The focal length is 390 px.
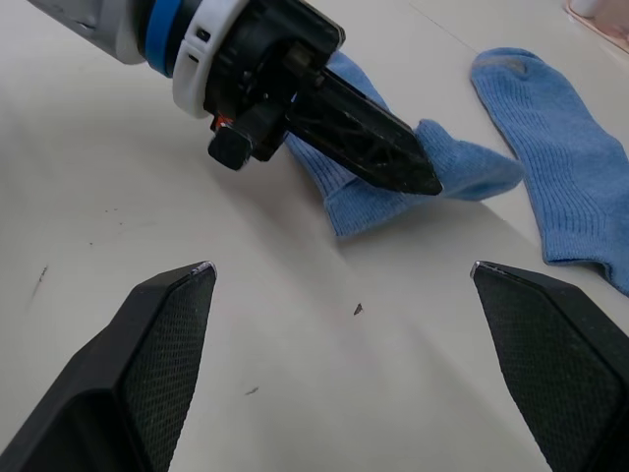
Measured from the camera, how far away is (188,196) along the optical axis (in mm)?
208

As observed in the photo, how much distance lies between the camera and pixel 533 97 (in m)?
0.285

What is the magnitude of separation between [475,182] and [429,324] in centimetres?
7.1

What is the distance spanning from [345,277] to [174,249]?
86mm

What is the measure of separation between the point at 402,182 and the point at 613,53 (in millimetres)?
330

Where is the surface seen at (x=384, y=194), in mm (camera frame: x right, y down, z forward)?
(34, -19, 188)

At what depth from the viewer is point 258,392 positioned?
158 millimetres

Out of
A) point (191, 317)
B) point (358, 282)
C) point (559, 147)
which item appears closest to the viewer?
point (191, 317)

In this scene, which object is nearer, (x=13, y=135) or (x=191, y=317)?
(x=191, y=317)

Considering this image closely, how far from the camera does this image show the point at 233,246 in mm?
195

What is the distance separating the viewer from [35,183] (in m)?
0.205

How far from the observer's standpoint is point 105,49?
153 mm

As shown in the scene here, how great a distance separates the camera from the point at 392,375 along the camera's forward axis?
0.556ft

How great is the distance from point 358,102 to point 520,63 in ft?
0.687

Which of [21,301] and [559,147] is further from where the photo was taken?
[559,147]

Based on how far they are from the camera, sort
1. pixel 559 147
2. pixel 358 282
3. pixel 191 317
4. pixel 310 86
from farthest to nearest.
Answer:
1. pixel 559 147
2. pixel 358 282
3. pixel 310 86
4. pixel 191 317

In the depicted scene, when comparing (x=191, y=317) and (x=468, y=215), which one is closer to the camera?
(x=191, y=317)

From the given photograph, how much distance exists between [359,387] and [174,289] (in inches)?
4.50

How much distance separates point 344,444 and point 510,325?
97 mm

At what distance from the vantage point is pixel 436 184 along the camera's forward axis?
16.8 cm

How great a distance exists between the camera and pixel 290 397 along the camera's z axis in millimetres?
159

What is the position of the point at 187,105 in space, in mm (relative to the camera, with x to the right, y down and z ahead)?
(-51, -51, 152)

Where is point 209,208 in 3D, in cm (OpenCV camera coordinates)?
(-5.6, -1.3, 20.5)
